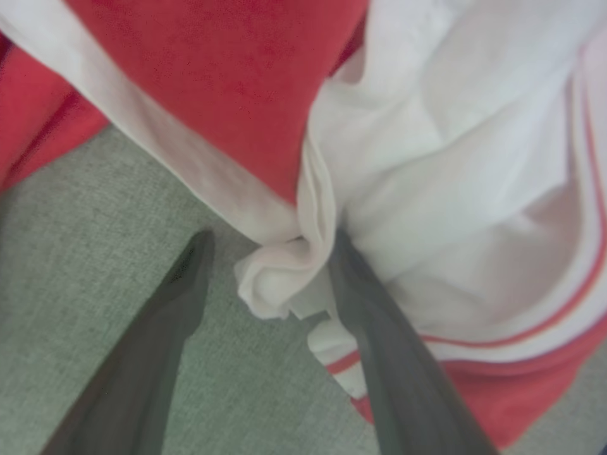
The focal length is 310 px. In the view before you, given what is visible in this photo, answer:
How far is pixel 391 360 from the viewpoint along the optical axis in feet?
0.226

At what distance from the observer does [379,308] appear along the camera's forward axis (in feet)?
0.251

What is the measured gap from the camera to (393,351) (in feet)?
0.229

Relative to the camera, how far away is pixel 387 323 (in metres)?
0.074

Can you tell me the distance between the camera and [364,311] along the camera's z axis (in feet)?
0.259

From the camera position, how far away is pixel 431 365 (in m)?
0.064

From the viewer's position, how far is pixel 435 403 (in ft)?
0.193

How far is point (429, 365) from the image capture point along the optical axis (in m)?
0.064
